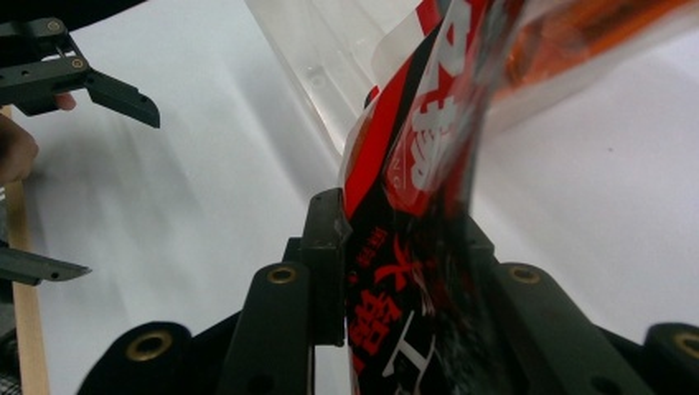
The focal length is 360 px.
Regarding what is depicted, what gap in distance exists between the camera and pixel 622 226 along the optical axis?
21.0 centimetres

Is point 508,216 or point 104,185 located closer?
point 508,216

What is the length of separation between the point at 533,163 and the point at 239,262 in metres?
0.20

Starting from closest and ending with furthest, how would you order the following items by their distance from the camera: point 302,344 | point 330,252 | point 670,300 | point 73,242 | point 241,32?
point 302,344, point 330,252, point 670,300, point 73,242, point 241,32

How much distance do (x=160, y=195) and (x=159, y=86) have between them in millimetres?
106

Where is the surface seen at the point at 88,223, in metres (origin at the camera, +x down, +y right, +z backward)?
(0.019, -0.186, -0.254)

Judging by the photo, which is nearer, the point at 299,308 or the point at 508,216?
the point at 299,308

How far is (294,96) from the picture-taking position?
0.28 meters

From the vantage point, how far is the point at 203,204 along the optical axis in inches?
9.78

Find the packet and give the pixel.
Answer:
(419, 148)

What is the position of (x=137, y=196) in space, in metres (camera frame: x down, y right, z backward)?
(0.000, -0.153, -0.258)

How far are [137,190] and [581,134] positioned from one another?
0.31m

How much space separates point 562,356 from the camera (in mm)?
51

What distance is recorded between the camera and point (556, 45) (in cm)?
16.8

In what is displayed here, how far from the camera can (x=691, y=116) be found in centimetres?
23.4

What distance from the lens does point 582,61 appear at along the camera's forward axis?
0.522ft

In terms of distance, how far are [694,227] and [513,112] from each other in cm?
12.0

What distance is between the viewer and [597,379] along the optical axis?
0.05 m
